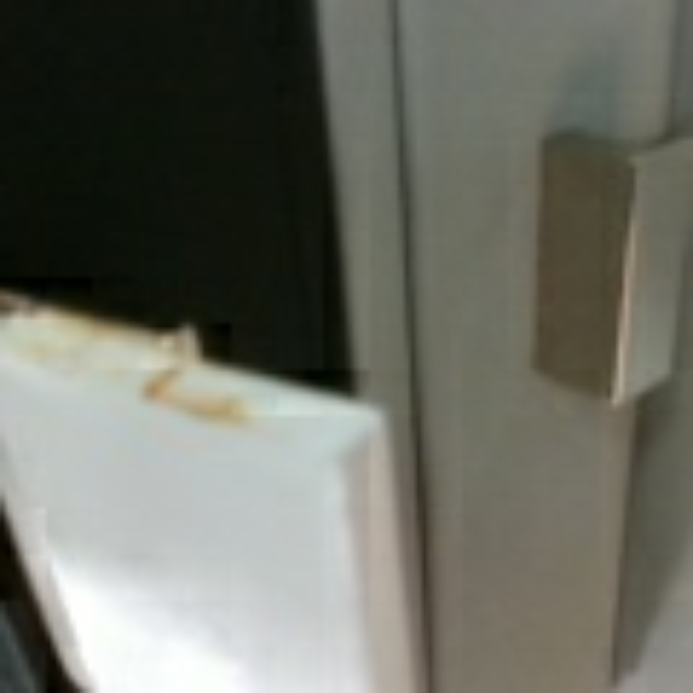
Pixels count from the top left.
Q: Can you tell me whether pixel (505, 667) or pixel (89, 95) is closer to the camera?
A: Pixel (89, 95) is nearer the lens.
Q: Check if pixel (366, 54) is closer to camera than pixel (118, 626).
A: No.
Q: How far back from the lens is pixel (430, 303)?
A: The camera is 108 mm from pixel (430, 303).
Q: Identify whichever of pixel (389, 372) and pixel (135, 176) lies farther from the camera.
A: Pixel (389, 372), it's more distant.
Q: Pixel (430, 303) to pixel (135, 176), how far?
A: Approximately 41 mm.
